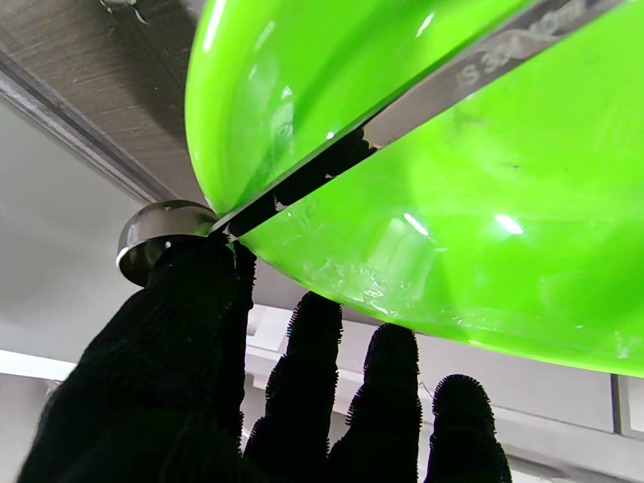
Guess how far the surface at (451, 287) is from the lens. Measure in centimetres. Close to 15 cm.
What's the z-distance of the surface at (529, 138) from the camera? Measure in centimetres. 11 cm.
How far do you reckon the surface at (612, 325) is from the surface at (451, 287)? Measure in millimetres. Roughly 54 mm in a straight line.
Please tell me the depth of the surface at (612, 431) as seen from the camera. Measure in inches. It's 13 in away.
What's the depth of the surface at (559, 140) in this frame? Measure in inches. Its depth is about 4 in.
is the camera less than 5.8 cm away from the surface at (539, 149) No.
